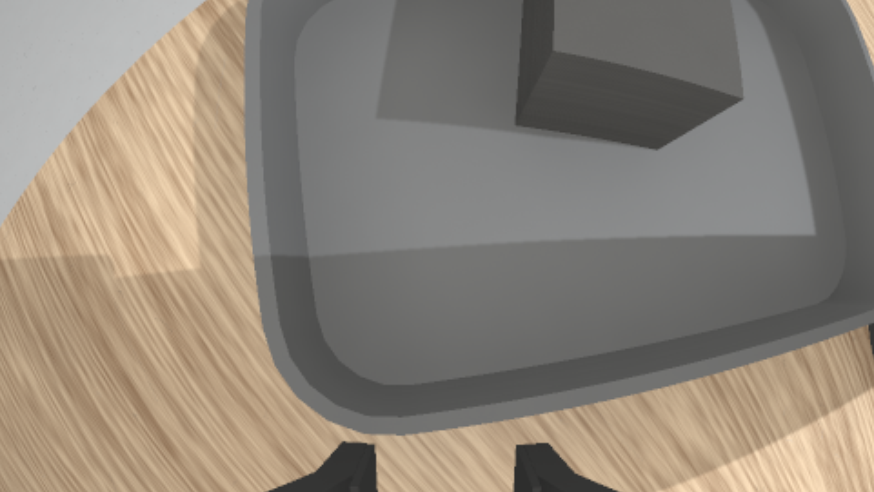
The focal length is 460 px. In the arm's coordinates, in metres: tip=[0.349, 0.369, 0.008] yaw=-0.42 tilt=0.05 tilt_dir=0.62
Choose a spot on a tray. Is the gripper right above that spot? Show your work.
Tray: pixel (540, 231)
Spot straight below the gripper: (442, 433)
Offset right in the image ≈ 0.031 m
Offset up in the image ≈ 0.068 m
Image right, in the arm's axes = (cos(yaw), sin(yaw)) = (cos(-0.42), sin(-0.42)) = (0.913, -0.408)
Image up, in the arm's axes = (-sin(yaw), cos(yaw)) = (0.408, 0.913)
Move = offset right × image right + offset up × image up = 0.031 × (0.913, -0.408) + 0.068 × (0.408, 0.913) = (0.056, 0.049) m
Goal = tip + move = (0.349, 0.369) + (0.056, 0.049) = (0.405, 0.418) m
Distance to move = √(0.056² + 0.049²) = 0.074 m
Lined up (within 0.02 m)? 0.074 ≥ 0.02, so no
